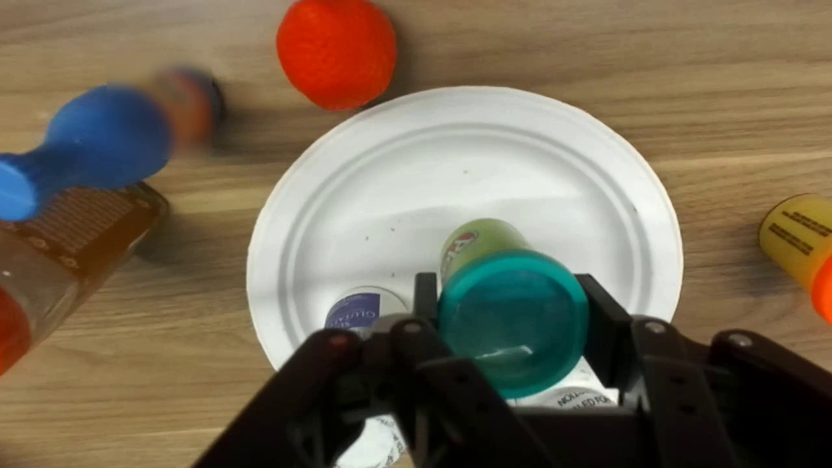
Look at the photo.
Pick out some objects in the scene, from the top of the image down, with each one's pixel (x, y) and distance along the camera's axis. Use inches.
orange fruit: [340, 54]; 6.7 in
white plate: [376, 200]; 9.4 in
yellow container: [796, 234]; 8.8 in
brown bottle: [51, 262]; 6.8 in
white pill bottle: [381, 442]; 7.8 in

